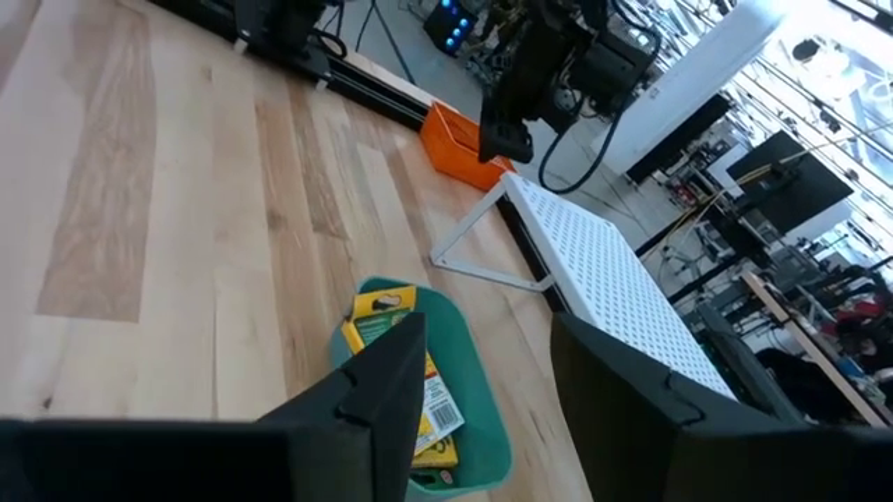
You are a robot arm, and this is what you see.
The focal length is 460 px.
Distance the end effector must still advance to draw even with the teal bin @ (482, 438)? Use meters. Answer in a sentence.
Moving straight along its axis, the tool tip reaches the level of the teal bin @ (482, 438) after 0.168 m.
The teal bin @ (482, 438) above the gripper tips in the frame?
No.
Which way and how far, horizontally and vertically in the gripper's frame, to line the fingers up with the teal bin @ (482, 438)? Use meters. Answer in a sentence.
The sideways and vertical offset from the gripper's axis to the teal bin @ (482, 438) is 0.015 m to the right and 0.187 m down.
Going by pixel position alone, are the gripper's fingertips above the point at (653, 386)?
Yes.
